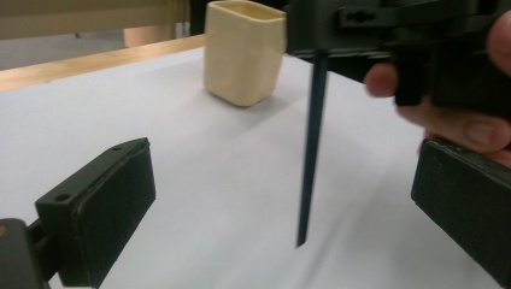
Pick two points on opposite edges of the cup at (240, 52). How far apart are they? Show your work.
True size ≈ 9.6 cm
Edges: (205, 52), (283, 54)
Apparent size = sqrt((283 - 205)^2 + (54 - 52)^2) = 78 px
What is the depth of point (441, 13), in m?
0.11
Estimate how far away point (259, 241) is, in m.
0.20
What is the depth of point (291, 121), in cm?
34.1
